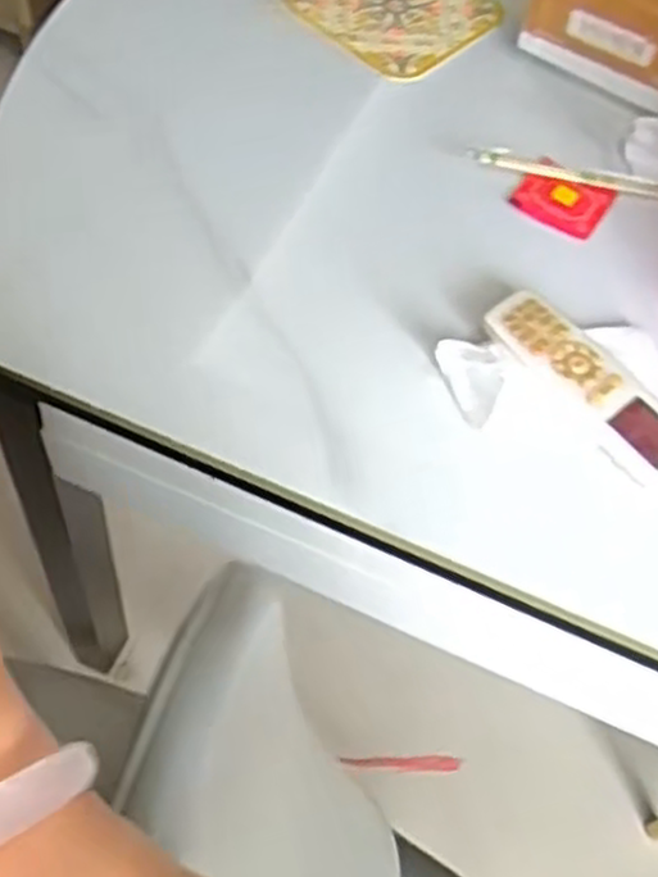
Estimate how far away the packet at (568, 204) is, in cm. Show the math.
Endpoints: (508, 195), (604, 218)
Actual size ≈ 7.4 cm
Size in pixels = sqrt((604 - 508)^2 + (218 - 195)^2) = 99 px
Focal length ≈ 960 px
Depth = focal length * actual size / size in pixels = 960 * 7.4 / 99 = 71.8 cm
